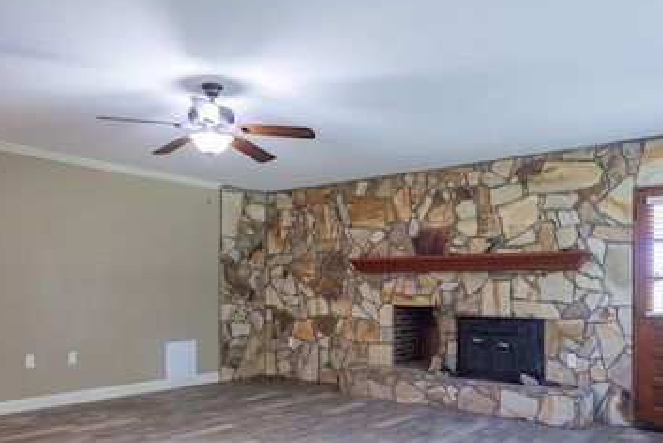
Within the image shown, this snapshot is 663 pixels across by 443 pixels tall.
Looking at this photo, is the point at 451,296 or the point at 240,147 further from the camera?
the point at 451,296

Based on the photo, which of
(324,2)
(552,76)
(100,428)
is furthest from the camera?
(100,428)

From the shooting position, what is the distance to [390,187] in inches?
263

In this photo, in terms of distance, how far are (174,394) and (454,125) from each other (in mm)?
3961

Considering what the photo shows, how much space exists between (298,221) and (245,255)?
812 mm

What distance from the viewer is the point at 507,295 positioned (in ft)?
18.6

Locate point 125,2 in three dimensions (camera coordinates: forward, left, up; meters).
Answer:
(2.75, 0.94, 0.98)

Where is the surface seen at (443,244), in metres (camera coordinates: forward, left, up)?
(6.14, -1.18, -0.26)

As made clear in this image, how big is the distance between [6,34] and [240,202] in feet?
14.7

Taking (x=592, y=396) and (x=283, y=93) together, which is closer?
(x=283, y=93)

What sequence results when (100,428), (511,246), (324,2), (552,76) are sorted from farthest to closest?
(511,246) > (100,428) > (552,76) > (324,2)

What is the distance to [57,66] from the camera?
3461mm

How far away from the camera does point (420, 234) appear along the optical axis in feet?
20.8

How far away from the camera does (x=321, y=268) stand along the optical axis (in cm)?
718

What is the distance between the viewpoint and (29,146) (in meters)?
5.41

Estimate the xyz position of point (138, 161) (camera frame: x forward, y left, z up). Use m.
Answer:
(5.98, 1.98, 0.59)

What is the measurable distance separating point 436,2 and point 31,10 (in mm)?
1875

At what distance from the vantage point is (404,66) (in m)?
3.51

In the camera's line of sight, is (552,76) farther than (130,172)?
No

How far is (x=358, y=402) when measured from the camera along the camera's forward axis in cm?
580

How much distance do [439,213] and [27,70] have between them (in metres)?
4.10

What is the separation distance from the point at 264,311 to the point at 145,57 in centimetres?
476

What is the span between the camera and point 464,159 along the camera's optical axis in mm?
5879
